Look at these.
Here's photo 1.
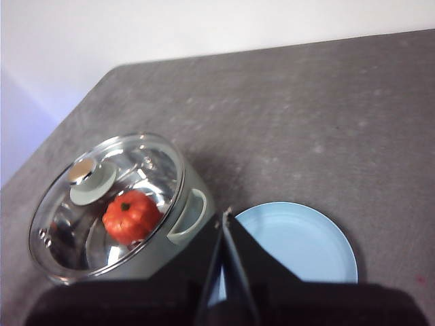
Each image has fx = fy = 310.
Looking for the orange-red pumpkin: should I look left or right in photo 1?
Left
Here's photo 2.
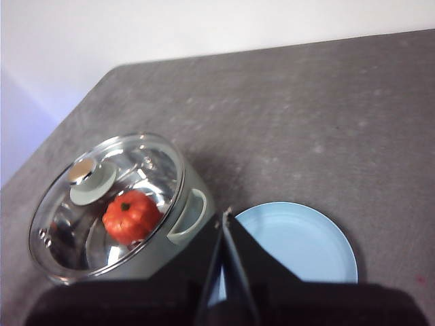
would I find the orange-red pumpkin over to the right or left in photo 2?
Left
